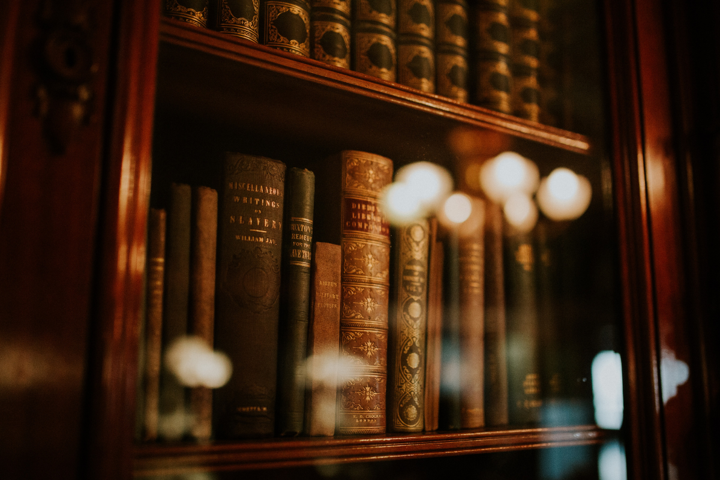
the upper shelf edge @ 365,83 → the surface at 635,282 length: 287 mm
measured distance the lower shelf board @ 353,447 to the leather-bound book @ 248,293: 138 mm
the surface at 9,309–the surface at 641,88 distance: 549 mm
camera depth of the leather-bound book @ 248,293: 559 mm
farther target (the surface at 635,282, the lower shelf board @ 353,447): The surface at 635,282
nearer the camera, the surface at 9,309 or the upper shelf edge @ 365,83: The surface at 9,309
